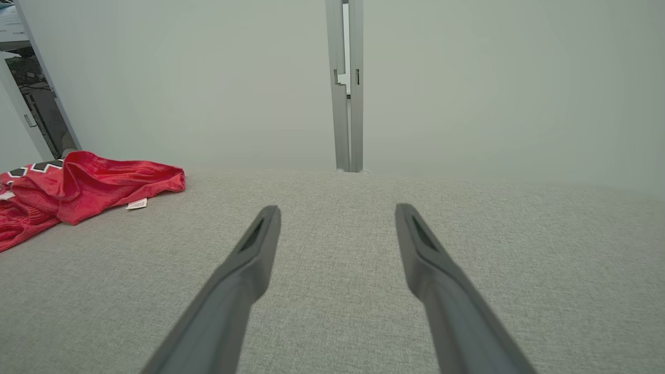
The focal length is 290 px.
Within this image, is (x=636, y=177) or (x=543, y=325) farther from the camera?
(x=636, y=177)

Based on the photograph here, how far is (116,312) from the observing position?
25.2 centimetres

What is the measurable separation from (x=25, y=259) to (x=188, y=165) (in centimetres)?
65.0

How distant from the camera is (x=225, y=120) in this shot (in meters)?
0.84

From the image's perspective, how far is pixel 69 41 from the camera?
0.83 meters

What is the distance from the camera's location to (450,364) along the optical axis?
0.205ft

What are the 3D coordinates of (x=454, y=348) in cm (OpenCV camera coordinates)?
(2.6, 3.5, 6.1)

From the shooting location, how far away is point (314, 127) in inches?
30.73

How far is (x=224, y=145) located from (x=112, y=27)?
1.466 ft

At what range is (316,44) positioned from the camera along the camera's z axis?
68.4 centimetres

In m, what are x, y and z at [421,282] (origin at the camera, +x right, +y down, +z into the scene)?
(0.025, 0.027, 0.082)

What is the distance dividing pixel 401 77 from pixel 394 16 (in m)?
0.13

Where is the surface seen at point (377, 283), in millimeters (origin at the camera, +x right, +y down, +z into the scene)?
(41, 88, 261)

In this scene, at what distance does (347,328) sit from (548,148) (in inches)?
27.28

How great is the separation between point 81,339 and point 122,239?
0.14 m

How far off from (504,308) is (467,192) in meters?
0.20

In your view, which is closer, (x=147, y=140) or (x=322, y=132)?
(x=322, y=132)

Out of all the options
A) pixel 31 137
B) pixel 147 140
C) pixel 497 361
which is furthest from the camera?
pixel 147 140

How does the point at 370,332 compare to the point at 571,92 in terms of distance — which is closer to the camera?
the point at 370,332

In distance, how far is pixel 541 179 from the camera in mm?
706

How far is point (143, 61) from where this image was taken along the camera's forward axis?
0.81 m

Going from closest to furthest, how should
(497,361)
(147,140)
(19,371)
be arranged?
1. (497,361)
2. (19,371)
3. (147,140)

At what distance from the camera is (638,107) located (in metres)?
0.59
